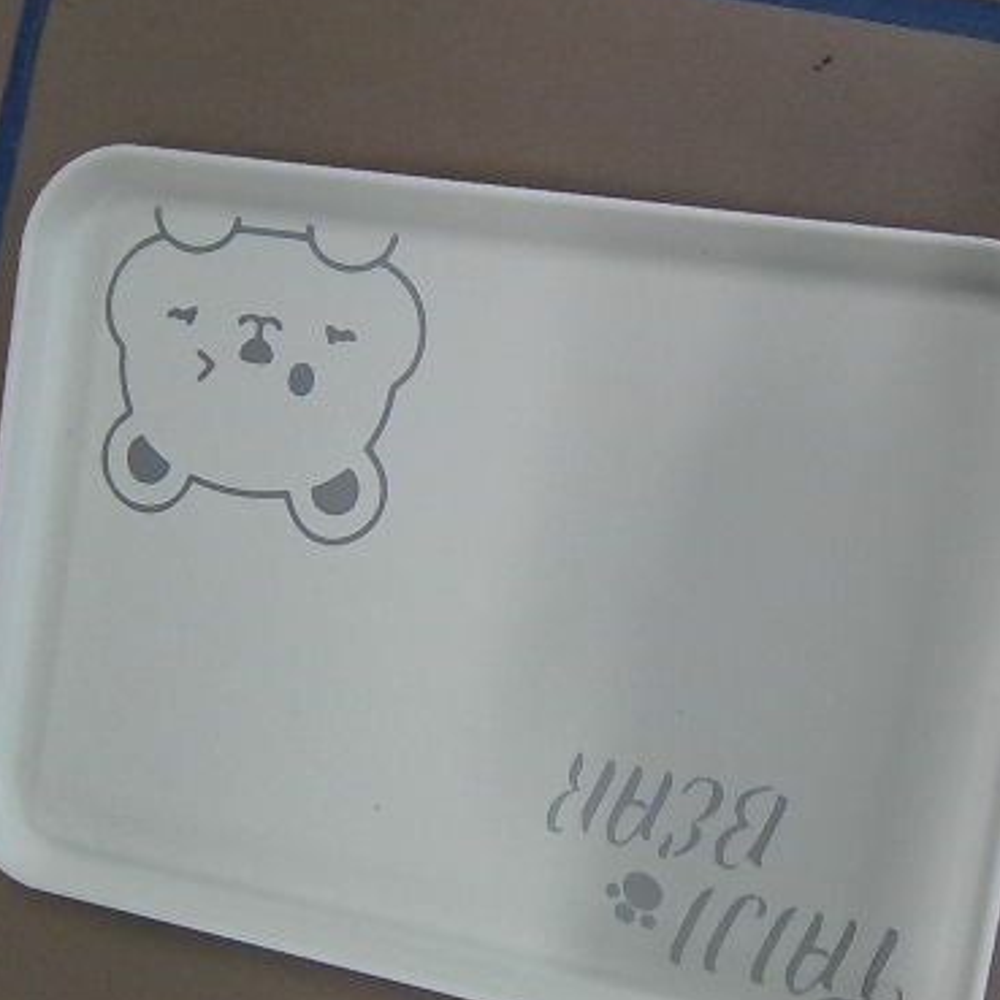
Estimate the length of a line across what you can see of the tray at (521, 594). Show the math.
True size ~ 22.4 cm
Opposite edges: (476, 997), (573, 196)
Size in pixels = sqrt((573 - 476)**2 + (997 - 196)**2) = 807 px
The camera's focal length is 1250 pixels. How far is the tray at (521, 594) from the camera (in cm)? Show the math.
Distance from the camera = focal length * true size / size in pixels = 1250 * 22.4 / 807 = 34.7 cm
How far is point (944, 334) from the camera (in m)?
0.324
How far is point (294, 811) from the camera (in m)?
0.370
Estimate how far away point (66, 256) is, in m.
0.374
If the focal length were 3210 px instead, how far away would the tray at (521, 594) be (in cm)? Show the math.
Distance from the camera = focal length * true size / size in pixels = 3210 * 22.4 / 807 = 89.1 cm
